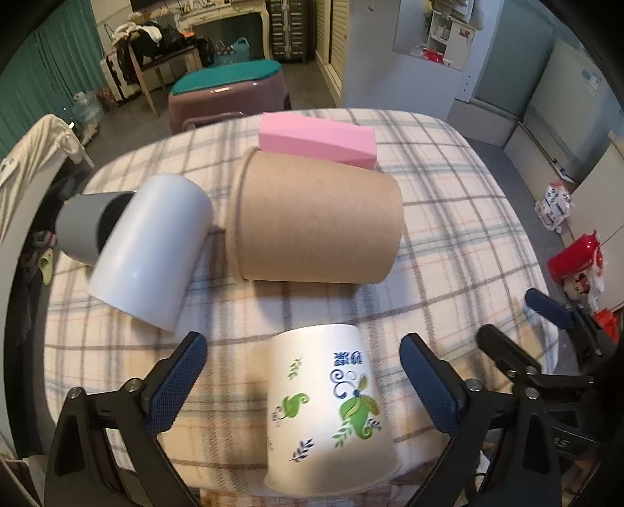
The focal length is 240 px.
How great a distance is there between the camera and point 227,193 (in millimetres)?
215

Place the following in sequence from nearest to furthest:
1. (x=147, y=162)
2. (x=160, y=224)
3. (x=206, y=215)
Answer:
(x=160, y=224)
(x=206, y=215)
(x=147, y=162)

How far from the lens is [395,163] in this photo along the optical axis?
230mm

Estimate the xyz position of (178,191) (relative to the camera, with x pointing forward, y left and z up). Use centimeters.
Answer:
(14.2, 8.5, 5.2)

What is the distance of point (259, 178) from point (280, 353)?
0.09m

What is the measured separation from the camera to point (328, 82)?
127.1cm

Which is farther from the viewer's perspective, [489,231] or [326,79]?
[326,79]

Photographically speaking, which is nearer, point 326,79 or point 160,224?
point 160,224

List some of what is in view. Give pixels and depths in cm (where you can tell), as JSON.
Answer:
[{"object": "pink faceted cup", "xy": [320, 140], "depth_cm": 16.9}, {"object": "grey cup", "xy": [85, 226]}, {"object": "brown paper cup", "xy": [316, 218], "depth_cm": 11.4}, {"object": "white cup", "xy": [152, 250], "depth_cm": 12.4}]

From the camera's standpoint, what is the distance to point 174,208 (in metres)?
0.14

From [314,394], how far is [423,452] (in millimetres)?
118

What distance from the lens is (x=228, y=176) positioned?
22.5cm

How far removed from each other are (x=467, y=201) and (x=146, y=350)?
339mm

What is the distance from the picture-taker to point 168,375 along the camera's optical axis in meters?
0.07

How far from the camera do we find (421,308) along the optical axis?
165 mm

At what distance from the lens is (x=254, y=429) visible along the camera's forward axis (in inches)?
5.23

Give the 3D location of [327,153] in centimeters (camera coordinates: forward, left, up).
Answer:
(17.4, -1.9, 8.9)

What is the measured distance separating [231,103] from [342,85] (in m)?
0.69
